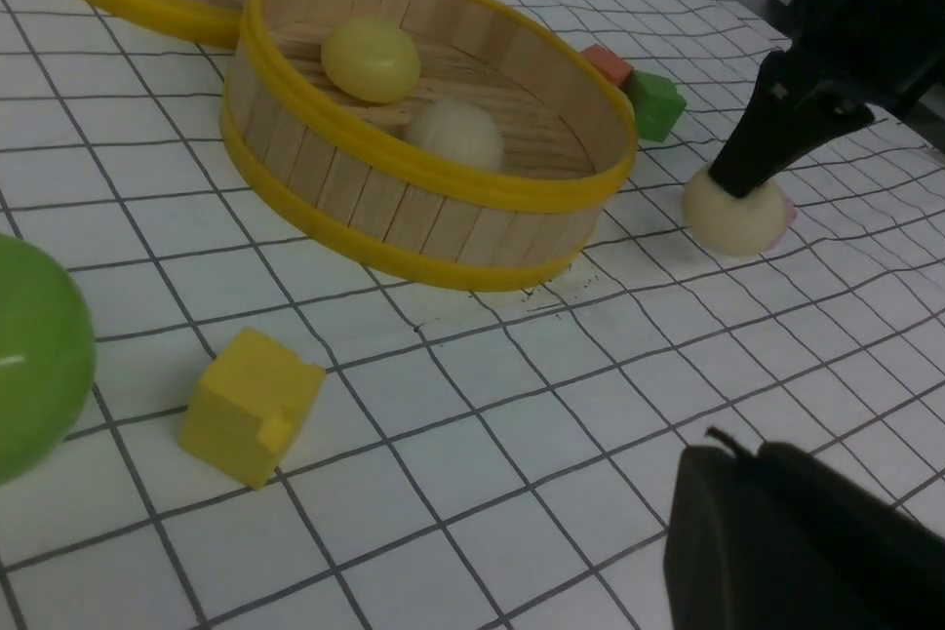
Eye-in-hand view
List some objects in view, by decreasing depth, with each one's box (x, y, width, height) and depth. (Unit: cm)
red block: [581, 44, 52, 44], 62.0 cm
green block: [624, 70, 62, 71], 60.3 cm
yellow block: [179, 328, 147, 161], 29.2 cm

